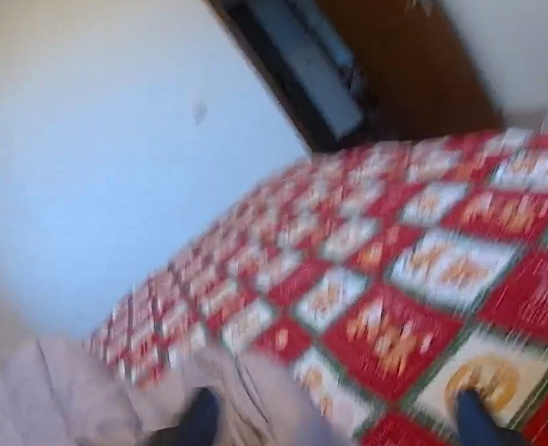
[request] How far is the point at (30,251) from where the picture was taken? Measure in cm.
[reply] 191.6 cm
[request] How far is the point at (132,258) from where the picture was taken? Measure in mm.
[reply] 2136 mm
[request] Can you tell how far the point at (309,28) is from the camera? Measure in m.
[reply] 4.125 m
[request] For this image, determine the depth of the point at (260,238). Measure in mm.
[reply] 864 mm
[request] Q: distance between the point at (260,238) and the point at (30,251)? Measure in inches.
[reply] 67.4 in
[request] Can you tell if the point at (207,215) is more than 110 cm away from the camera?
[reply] yes
